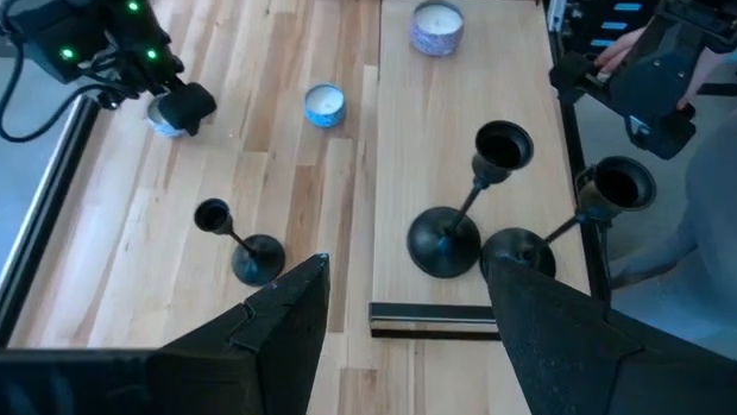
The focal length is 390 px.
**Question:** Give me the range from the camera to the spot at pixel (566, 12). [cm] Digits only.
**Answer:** 70.1

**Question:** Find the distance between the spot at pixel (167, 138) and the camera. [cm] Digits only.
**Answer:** 58.8

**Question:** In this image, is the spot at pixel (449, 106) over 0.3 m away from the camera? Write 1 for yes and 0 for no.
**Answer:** 1

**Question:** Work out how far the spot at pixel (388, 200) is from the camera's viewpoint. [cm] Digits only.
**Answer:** 38.5

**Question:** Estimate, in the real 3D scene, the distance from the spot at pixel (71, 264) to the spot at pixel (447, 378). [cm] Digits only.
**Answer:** 50.7

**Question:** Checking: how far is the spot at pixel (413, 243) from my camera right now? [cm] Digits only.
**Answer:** 36.0

